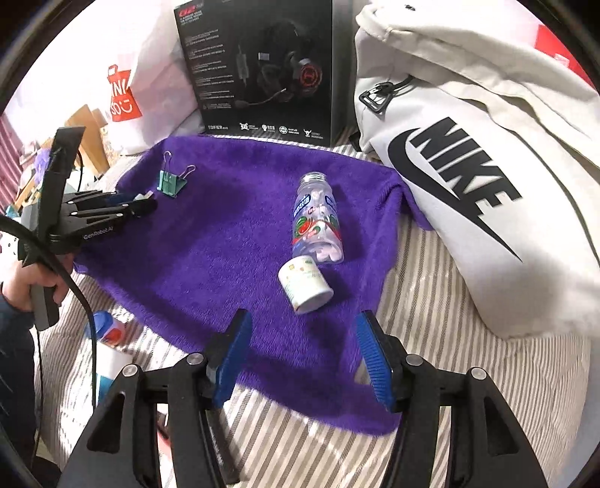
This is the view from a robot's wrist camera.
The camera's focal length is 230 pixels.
Prompt: hey, in this photo is the grey Nike bag at (x=488, y=169) on the left or right side of the black headset box at (x=263, y=71)?
Response: right

Prompt: Quick one: in the image, is the grey Nike bag at (x=488, y=169) right of the white cylindrical ointment jar or left of it?
Response: right

Prompt: Is the grey Nike bag at (x=488, y=169) a place that the black headset box at (x=263, y=71) reaches by moving closer to the camera or farther from the camera?
Response: closer

